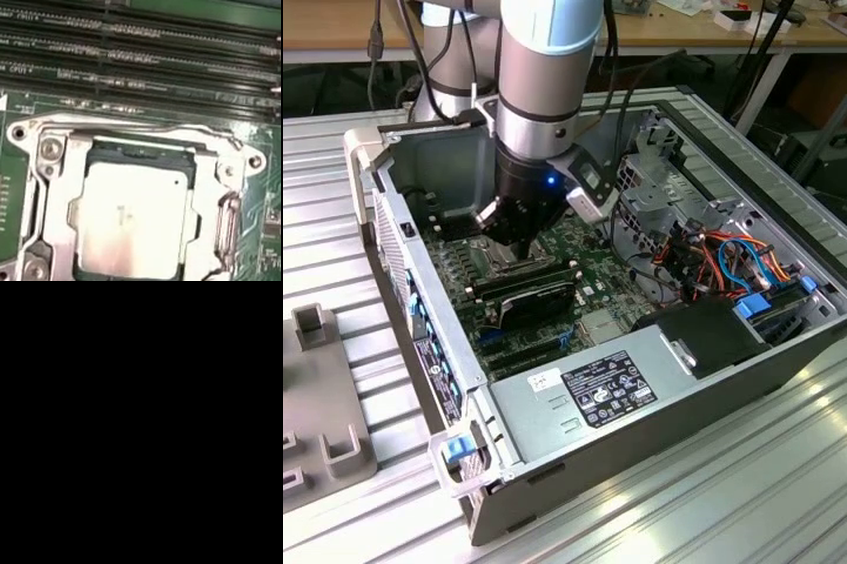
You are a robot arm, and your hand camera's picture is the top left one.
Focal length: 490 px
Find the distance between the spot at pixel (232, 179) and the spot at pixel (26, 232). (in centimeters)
8.3 cm
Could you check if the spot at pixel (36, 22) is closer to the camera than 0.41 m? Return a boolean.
true
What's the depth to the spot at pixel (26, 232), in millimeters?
183 mm
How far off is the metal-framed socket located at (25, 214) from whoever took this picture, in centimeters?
18.3 cm
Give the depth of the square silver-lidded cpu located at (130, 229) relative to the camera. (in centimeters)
18.8 cm
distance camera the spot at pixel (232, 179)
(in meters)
0.199 m
